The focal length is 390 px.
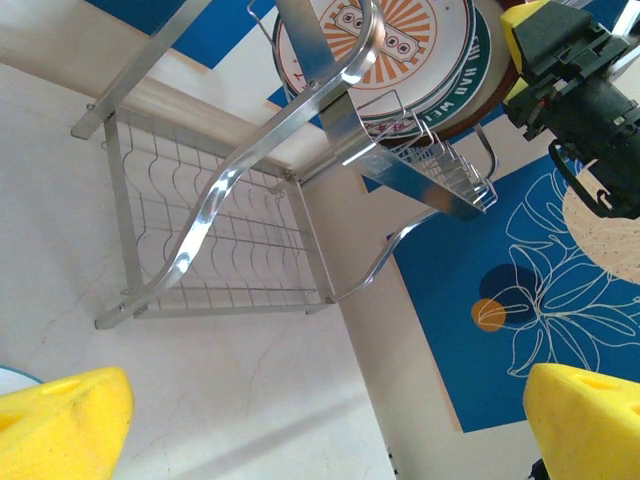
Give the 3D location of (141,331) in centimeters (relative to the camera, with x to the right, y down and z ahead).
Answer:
(-21.5, 11.1, 47.0)

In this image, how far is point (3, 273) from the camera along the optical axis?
1.261 ft

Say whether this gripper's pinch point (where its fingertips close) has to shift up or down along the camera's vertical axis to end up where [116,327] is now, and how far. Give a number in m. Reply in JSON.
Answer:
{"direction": "down", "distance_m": 0.066}

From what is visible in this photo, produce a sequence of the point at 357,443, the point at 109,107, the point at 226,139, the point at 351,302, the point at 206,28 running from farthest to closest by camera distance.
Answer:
1. the point at 351,302
2. the point at 226,139
3. the point at 357,443
4. the point at 206,28
5. the point at 109,107

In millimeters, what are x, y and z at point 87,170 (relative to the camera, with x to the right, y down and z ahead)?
(-304, -90, 509)

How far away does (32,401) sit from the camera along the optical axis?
0.244ft

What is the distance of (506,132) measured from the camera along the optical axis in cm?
74.9

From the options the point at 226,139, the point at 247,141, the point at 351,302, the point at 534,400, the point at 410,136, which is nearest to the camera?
the point at 534,400

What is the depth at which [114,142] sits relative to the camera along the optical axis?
1.607 feet

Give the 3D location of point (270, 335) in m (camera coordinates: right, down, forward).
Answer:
(-0.081, 0.155, 0.636)

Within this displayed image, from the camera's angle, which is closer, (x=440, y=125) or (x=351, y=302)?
(x=440, y=125)

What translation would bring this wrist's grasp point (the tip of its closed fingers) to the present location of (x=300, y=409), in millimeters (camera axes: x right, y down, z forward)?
(-33, 232, 522)

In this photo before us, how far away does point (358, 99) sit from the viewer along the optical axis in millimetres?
347

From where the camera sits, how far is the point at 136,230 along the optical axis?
1.595ft

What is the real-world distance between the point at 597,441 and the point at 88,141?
610 millimetres

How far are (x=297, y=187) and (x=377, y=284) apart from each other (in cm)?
27.8

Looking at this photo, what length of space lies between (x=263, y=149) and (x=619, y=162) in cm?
29.2

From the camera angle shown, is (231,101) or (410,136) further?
(231,101)

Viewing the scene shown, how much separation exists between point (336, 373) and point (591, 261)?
0.48 meters

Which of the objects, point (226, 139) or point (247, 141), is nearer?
point (247, 141)

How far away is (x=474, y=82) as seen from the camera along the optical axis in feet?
1.19

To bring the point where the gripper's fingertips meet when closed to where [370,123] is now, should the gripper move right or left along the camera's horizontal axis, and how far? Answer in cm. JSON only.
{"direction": "right", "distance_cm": 4.1}

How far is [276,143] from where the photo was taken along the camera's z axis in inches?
12.53

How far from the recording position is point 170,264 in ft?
1.19

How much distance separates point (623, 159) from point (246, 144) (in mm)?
308

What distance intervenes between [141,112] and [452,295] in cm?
63.4

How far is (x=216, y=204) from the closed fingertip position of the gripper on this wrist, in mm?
279
